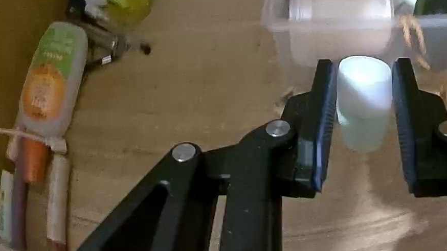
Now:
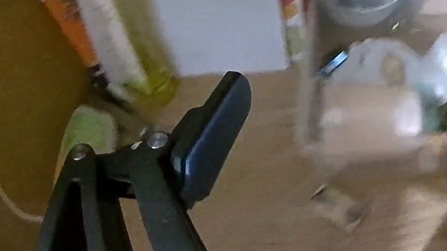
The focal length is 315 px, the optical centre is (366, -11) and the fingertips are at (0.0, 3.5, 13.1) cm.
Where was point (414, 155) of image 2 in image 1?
[385, 44]
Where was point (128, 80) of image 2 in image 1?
out of view
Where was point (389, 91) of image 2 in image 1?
out of view
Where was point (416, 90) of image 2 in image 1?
out of view
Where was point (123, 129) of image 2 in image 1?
[94, 43]
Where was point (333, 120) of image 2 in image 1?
[303, 4]
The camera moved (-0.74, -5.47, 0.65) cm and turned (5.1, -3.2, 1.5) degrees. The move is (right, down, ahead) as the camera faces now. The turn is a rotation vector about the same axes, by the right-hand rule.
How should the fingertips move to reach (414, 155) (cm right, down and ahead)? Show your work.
Same point in image 1: (385, 44)
Lens distortion: too large to triangulate
Depth by eye ~ 18.1 cm
Right of the camera ~ 3.1 cm
Down from the camera ~ 10.8 cm
From the fingertips = (right, down, depth) - fingertips = (3.1, 10.8, 18.1) - (0.0, 3.5, 13.1) = (3.1, 7.3, 5.0) cm
Between the fingers? no
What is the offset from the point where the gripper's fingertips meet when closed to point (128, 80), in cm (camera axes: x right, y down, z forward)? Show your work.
Same point in image 1: out of view, so can't triangulate
Depth by eye ~ 22.2 cm
Right of the camera ~ -22.2 cm
Down from the camera ~ 8.5 cm
From the fingertips = (right, down, depth) - fingertips = (-22.2, 8.5, 22.2) - (0.0, 3.5, 13.1) = (-22.2, 5.0, 9.1) cm
Between the fingers? no
